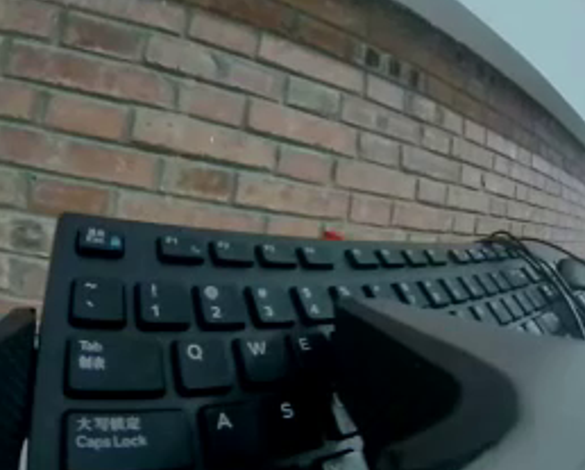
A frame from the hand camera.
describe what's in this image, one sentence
A black keyboard with English and Chinese key labels is in front of a brick wall, with dark gripper fingers at the lower edge of the view.
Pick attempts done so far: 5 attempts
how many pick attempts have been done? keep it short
5 attempts
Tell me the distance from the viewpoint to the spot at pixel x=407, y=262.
160mm
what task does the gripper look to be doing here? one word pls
Grasping
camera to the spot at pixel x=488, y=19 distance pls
601mm
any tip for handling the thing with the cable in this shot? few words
Grip gently, don't snag the cable
